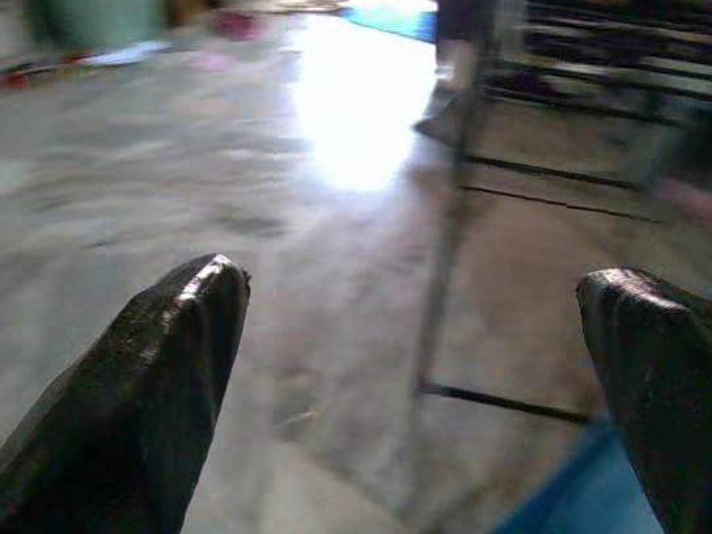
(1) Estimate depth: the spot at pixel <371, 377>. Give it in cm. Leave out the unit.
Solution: 99.3
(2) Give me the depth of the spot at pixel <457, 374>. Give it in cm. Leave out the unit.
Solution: 101.4
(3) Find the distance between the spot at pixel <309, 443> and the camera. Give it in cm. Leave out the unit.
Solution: 89.7
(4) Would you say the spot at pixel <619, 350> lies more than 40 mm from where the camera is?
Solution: Yes.
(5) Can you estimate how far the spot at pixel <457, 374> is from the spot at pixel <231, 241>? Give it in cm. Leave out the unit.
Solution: 59.2
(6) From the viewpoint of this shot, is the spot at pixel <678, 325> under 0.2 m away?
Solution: Yes.
